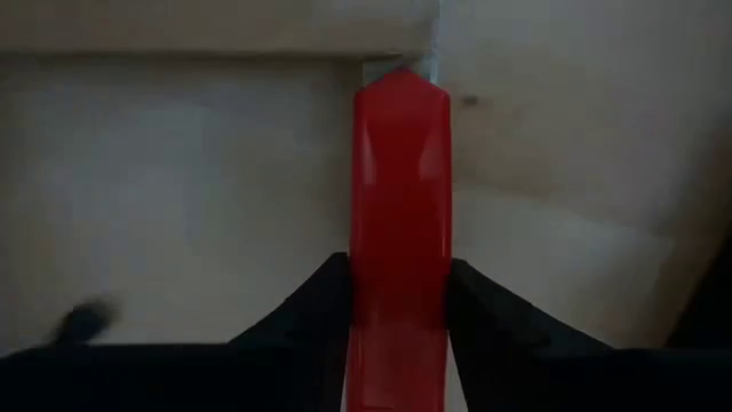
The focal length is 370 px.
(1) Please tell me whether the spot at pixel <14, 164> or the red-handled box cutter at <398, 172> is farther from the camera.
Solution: spot at pixel <14, 164>
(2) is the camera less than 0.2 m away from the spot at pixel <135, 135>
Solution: yep
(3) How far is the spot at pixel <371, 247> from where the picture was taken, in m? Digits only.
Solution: 0.093
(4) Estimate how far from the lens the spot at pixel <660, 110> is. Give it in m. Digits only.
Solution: 0.111
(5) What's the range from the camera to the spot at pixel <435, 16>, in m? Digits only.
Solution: 0.108
